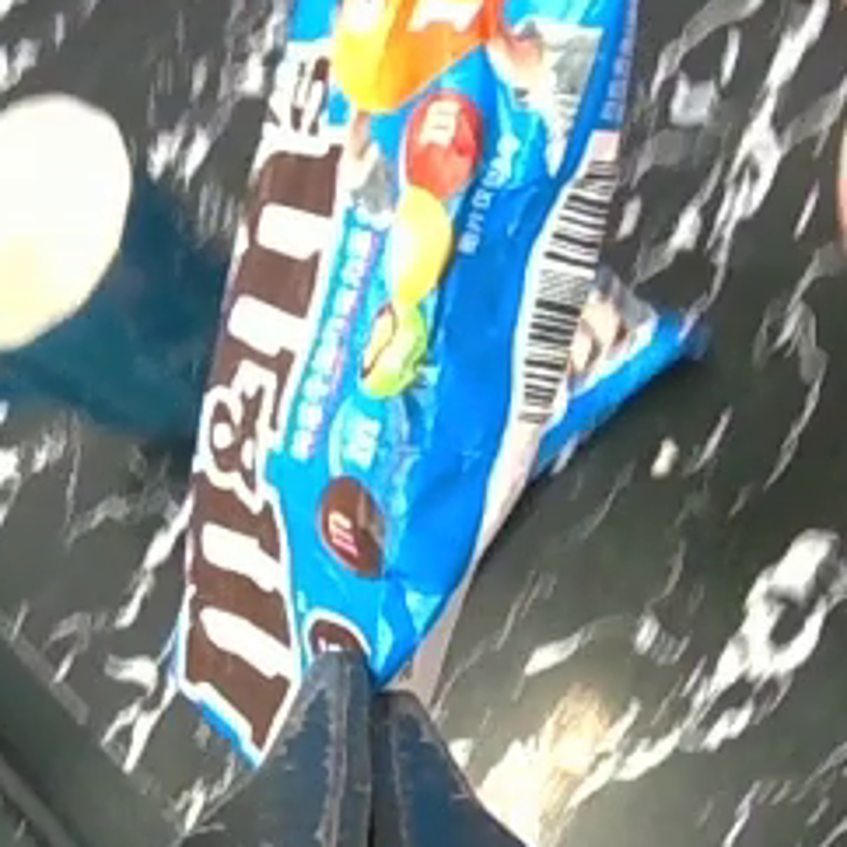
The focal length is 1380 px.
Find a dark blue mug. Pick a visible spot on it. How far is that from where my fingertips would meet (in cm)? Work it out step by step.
Where the fingertips would meet: at (368, 708), depth ≈ 14.9 cm
Dark blue mug: at (57, 278), depth ≈ 41.3 cm
Forward = object depth - fingertip depth = 41.3 - 14.9 = 26.4 cm
Right of the fingertips ≈ -9.7 cm
Down from the fingertips ≈ -9.5 cm
Total distance = sqrt(forward^2 + right^2 + down^2) = sqrt(26.4^2 + (-9.7)^2 + (-9.5)^2) = 29.7 cm
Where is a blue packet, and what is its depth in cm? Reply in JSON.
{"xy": [435, 162], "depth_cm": 13.5}
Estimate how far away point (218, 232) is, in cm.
54.0
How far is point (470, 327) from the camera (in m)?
0.135
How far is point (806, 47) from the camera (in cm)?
46.5
